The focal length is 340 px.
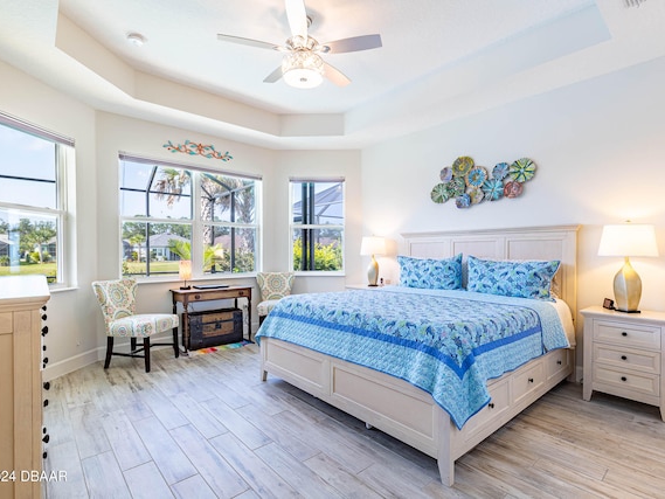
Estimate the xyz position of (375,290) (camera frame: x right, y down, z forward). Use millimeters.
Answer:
(483, 452, 3738)

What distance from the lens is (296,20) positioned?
220 centimetres

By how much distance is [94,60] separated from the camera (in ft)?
9.90

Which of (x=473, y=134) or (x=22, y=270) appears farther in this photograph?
(x=473, y=134)

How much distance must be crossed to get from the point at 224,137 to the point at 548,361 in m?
4.57

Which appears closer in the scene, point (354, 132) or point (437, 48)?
point (437, 48)

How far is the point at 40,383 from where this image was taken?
1354 mm

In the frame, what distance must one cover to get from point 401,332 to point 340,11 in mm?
2398

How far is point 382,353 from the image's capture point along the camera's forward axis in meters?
2.13

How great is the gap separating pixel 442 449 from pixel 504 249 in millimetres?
2436

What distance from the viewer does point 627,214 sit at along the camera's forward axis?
2845 millimetres

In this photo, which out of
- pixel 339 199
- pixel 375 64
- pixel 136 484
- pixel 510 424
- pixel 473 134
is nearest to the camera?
pixel 136 484

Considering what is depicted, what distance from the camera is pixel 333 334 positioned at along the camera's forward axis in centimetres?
251

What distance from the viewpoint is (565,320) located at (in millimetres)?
2856

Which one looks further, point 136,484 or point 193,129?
point 193,129

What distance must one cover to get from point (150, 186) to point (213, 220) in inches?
34.3

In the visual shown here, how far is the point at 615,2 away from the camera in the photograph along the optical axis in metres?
2.06

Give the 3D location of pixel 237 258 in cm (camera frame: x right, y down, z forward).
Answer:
(-141, 14, 516)

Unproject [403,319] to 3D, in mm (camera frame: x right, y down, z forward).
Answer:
(457, 446, 2148)

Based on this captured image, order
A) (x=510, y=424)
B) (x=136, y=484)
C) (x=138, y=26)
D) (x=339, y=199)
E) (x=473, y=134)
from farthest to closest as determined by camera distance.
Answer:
(x=339, y=199) > (x=473, y=134) > (x=138, y=26) > (x=510, y=424) > (x=136, y=484)

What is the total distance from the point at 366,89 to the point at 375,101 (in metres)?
0.30

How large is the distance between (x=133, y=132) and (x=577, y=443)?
5.12 m

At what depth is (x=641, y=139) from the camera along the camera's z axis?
2.77 m
